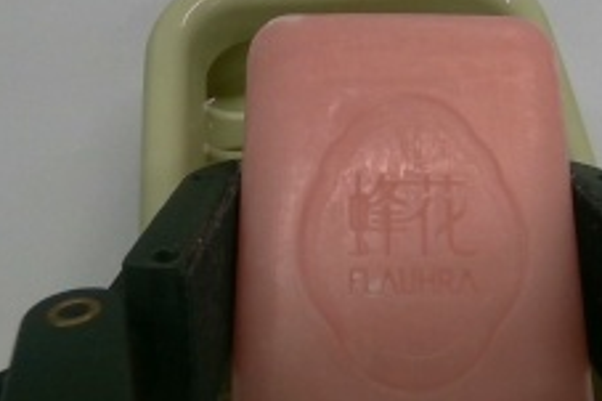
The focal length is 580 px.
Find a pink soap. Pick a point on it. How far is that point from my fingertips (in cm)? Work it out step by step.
Where the fingertips would meet: at (386, 208), depth ≈ 11.4 cm
Pink soap: at (412, 375), depth ≈ 7.6 cm
Forward = object depth - fingertip depth = 7.6 - 11.4 = -3.8 cm
Right of the fingertips ≈ 0.0 cm
Down from the fingertips ≈ 2.0 cm
Total distance = √(forward² + right² + down²) = √((-3.8)² + 0.0² + 2.0²) = 4.3 cm
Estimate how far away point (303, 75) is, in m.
0.086
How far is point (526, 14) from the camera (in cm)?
12.3
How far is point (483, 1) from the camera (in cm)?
12.7
